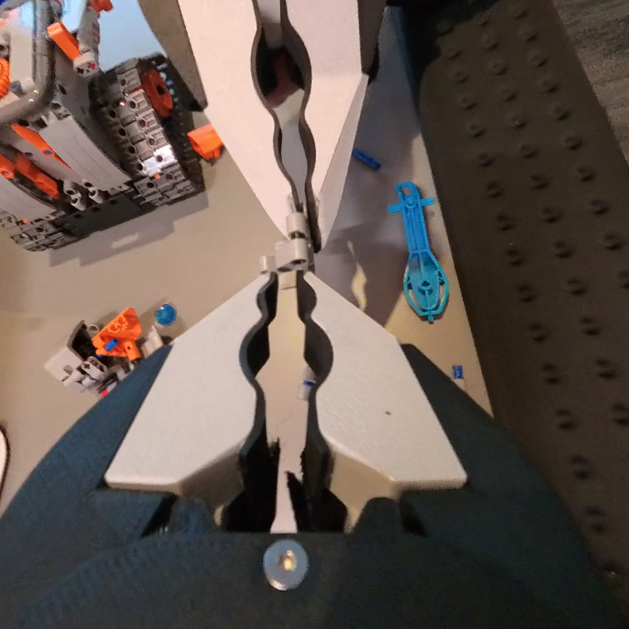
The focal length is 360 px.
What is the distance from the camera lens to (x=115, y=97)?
23.0 cm

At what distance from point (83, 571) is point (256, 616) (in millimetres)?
24

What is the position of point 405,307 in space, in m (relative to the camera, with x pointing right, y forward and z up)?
(0.056, 0.236, 0.005)

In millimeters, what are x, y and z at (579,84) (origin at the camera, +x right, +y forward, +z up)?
(159, 233, 141)

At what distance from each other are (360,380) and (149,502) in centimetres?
4.9

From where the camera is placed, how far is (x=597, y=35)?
43.91 inches

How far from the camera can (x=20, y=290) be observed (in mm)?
301

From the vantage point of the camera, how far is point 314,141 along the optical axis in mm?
133

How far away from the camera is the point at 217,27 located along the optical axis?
0.123 m

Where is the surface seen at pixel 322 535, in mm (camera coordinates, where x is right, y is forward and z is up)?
(1, 53, -32)

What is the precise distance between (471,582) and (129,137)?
29.1 cm

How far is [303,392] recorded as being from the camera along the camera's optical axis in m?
0.232

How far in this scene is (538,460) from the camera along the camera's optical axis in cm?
18.7

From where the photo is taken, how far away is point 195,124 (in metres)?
0.310

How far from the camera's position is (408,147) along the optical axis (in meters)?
0.265

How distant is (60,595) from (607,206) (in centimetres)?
27.0
